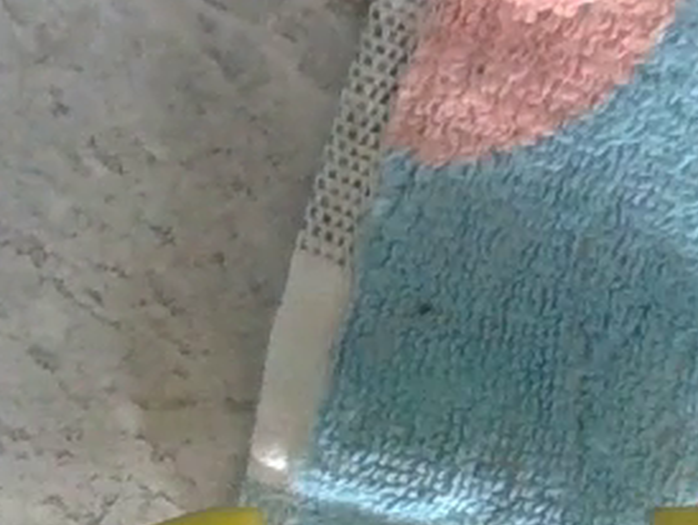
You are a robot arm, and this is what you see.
> If I'm looking through this camera, how far away is the spot at (281,233), in metres?
Close to 0.102 m.
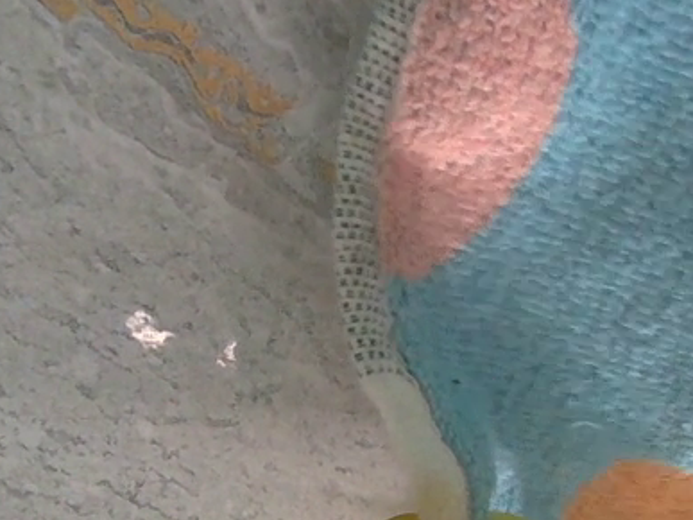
> If I'm looking through this camera, how far away is the spot at (38,368), in metres?
Close to 0.114 m.
